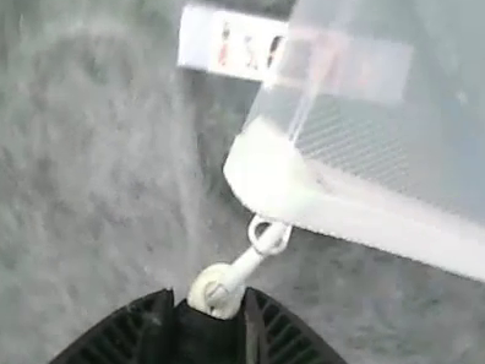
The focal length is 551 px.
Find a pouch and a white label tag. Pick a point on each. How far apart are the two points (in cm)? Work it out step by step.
Pouch: at (447, 107), depth ≈ 16.1 cm
White label tag: at (232, 45), depth ≈ 15.5 cm
Difference in the image plane ≈ 6.5 cm
Depth difference = 16.1 - 15.5 = 0.6 cm
Distance = √(difference in the image plane² + depth difference²) = √(6.5² + 0.6²) = 6.5 cm
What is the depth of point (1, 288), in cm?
18.8
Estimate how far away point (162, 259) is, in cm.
18.3
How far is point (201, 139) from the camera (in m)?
0.166
